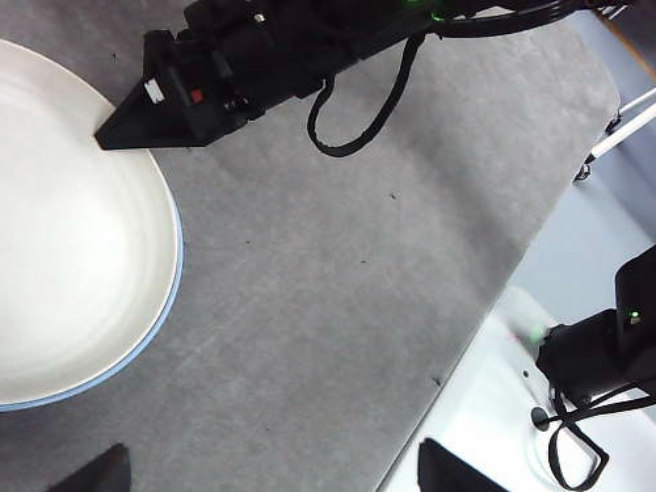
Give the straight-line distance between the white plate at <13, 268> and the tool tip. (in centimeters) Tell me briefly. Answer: Straight-line range from the fingertips to the white plate at <13, 268>: 24 centimetres.
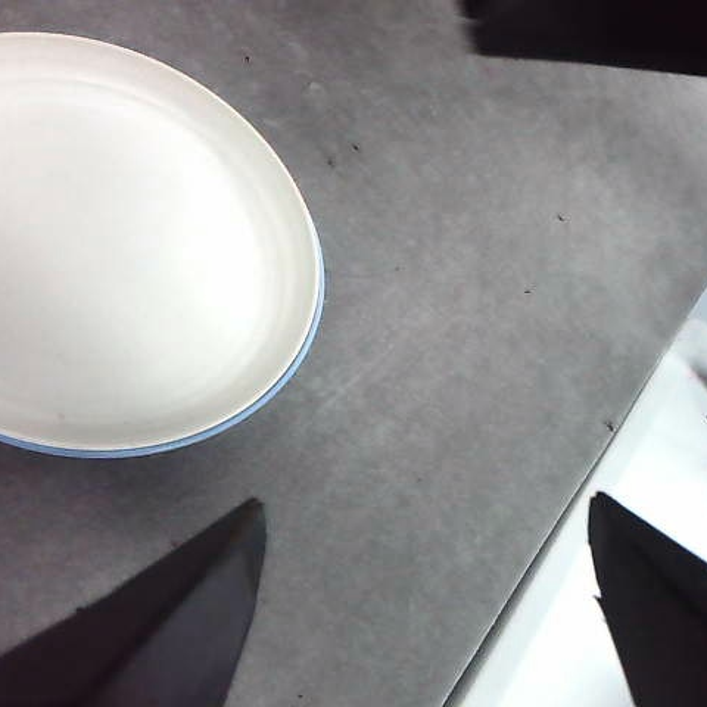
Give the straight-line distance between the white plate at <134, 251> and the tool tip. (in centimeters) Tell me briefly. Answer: Straight-line range from the fingertips to the white plate at <134, 251>: 25 centimetres.
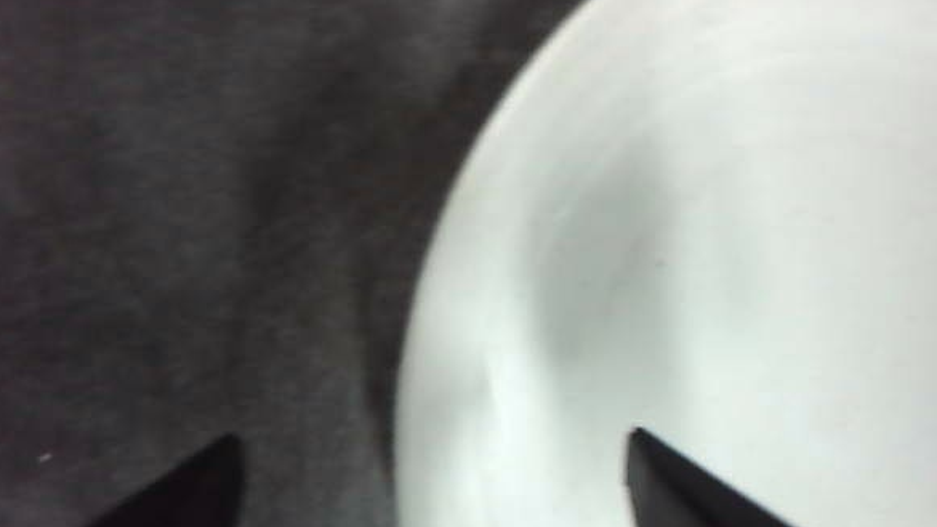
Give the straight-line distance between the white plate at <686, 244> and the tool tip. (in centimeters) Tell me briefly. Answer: Straight-line range from the fingertips to the white plate at <686, 244>: 7 centimetres.
